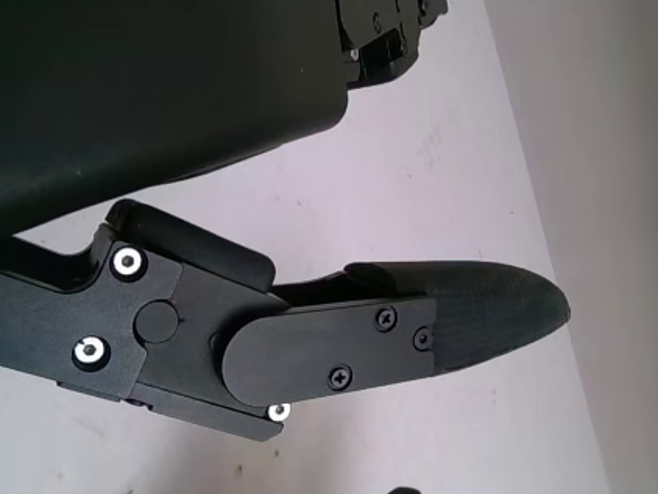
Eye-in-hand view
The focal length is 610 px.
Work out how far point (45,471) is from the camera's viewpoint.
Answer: approximately 17.5 cm
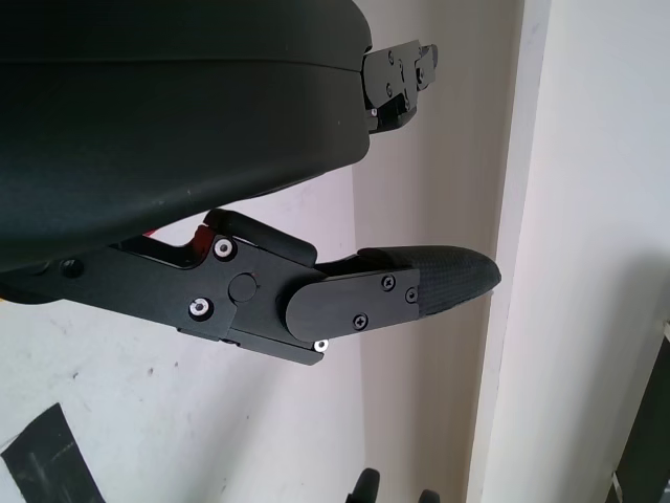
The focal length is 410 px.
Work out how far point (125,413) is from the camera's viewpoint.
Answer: approximately 23.5 cm
